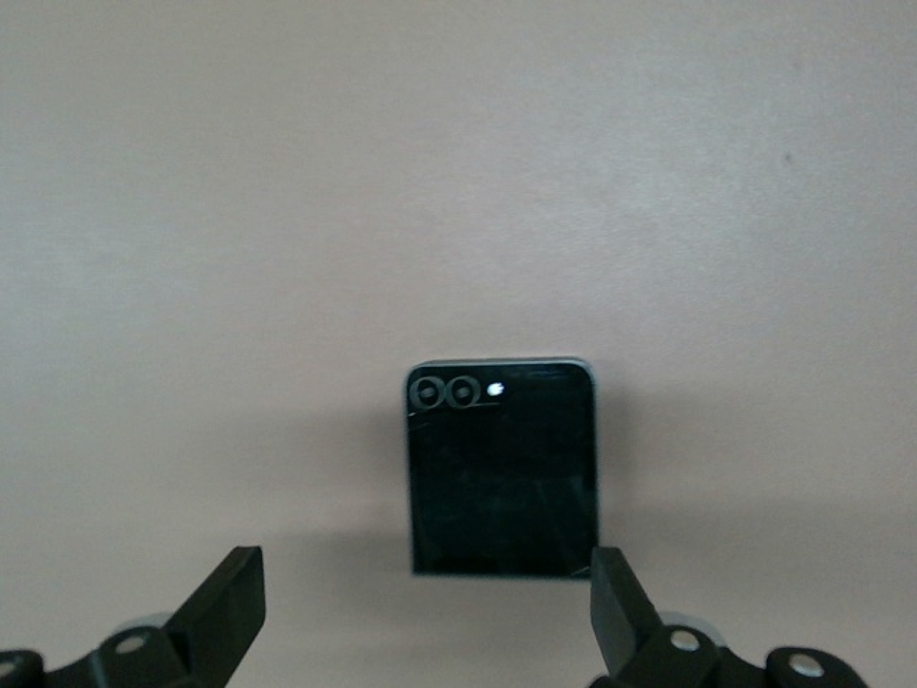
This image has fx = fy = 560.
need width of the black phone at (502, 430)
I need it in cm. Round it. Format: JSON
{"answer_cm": 7}

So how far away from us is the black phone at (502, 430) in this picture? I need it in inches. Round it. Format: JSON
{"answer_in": 8}

